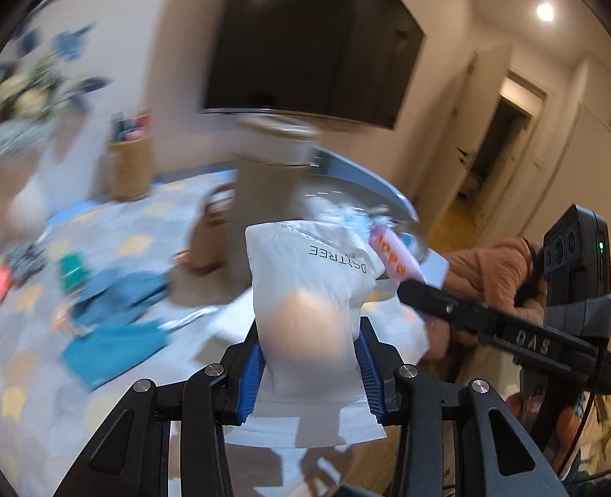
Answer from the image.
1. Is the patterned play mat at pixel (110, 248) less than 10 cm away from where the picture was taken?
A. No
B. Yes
A. No
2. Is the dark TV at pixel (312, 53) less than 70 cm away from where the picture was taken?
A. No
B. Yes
B. Yes
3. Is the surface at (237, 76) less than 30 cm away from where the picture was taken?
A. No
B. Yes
A. No
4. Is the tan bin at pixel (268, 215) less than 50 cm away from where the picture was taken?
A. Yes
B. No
A. Yes
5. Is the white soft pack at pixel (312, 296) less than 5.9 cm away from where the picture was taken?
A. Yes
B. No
B. No
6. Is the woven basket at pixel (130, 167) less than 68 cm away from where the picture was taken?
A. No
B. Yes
B. Yes
